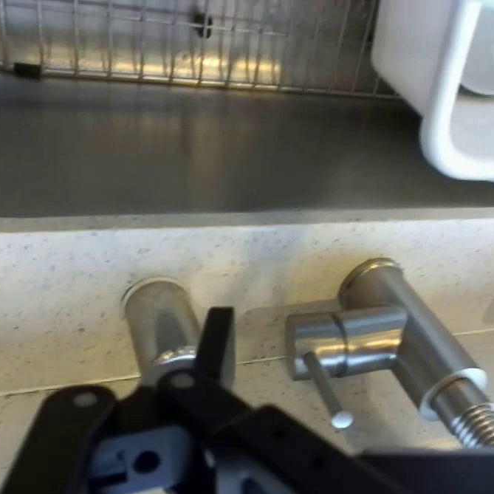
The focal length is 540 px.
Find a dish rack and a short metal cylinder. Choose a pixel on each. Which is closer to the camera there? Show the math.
Dish rack: at (254, 45), depth ≈ 52.0 cm
Short metal cylinder: at (156, 303), depth ≈ 33.9 cm
Compare the depths: 33.9 < 52.0
Answer: short metal cylinder
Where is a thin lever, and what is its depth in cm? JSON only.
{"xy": [323, 386], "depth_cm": 32.4}
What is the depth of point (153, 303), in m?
0.34
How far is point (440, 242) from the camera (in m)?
0.43
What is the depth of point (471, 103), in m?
0.53
